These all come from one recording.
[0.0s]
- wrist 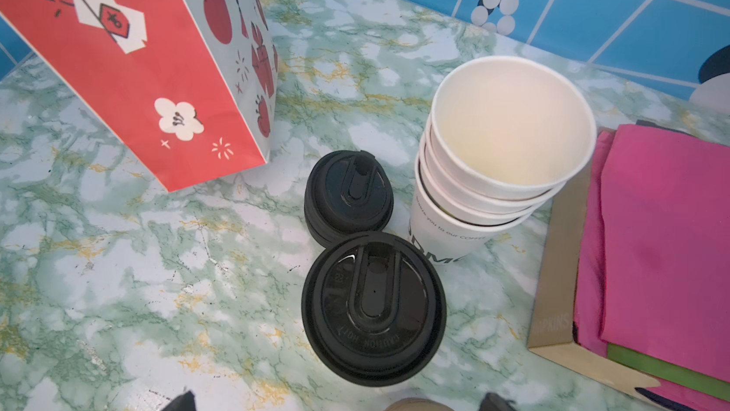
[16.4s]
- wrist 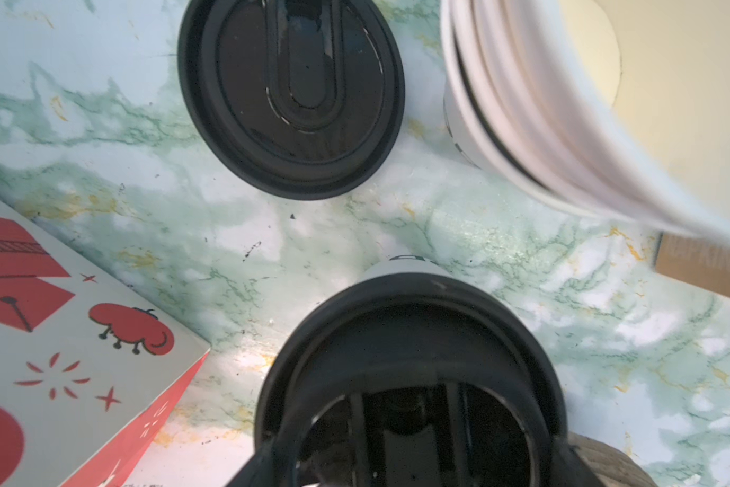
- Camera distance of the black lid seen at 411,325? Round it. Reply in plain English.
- From the lens, the black lid seen at 411,325 is about 3 in away.
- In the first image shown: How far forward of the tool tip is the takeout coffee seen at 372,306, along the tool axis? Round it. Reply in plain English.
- The approach-axis offset between the TCP and the takeout coffee seen at 372,306 is 3 in.
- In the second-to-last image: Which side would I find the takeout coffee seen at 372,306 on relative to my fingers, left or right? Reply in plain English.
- To center on the takeout coffee seen at 372,306, the arm must translate right.
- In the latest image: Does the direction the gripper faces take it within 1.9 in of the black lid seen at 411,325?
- Yes.
